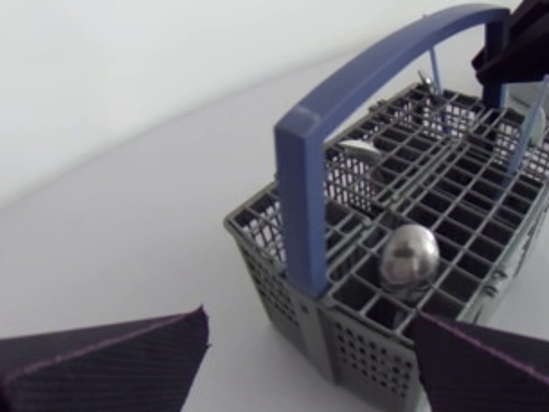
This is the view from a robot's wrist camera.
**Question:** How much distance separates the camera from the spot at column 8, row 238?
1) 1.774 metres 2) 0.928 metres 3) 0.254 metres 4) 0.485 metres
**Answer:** 4

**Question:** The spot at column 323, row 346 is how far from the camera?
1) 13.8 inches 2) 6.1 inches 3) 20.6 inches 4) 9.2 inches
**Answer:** 4

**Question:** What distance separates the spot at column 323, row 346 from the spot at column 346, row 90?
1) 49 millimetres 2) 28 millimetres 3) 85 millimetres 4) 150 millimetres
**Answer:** 4

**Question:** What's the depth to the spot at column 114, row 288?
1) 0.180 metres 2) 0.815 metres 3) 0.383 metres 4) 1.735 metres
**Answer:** 3

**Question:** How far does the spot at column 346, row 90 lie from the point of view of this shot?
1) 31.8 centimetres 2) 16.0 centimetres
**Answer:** 2

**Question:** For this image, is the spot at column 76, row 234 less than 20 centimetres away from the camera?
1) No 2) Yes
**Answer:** 1

